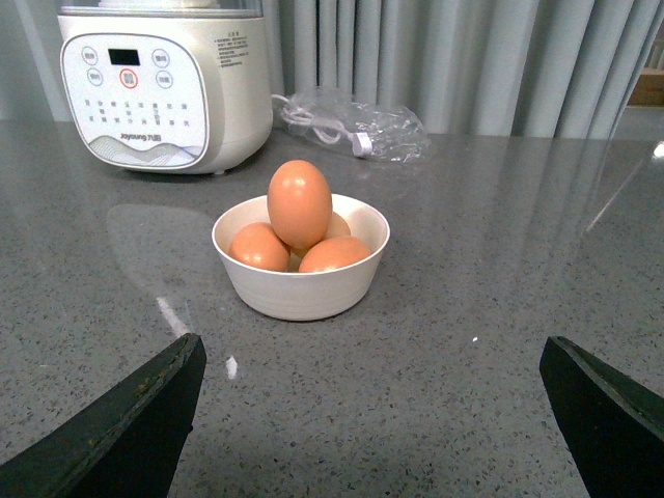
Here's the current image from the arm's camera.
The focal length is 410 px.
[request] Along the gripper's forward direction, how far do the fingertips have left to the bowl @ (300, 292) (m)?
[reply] 0.12
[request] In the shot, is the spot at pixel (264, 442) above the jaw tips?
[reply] no
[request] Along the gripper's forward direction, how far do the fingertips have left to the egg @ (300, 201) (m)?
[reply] 0.16
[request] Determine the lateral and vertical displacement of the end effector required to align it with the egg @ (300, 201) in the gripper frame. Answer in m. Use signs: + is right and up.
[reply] (-0.03, -0.03)
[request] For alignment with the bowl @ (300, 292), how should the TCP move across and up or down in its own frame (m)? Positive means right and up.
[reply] (-0.03, -0.07)
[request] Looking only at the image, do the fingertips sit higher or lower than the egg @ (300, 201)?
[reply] lower
